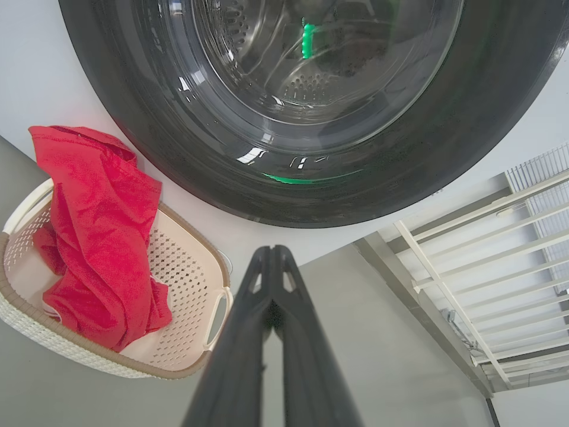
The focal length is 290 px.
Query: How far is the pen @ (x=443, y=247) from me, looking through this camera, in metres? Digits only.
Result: not found
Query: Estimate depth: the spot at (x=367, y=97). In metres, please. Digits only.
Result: 0.35
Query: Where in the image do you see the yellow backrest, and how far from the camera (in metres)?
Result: not visible
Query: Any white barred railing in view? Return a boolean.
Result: true
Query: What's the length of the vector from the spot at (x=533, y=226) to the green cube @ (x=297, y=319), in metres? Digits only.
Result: not in frame
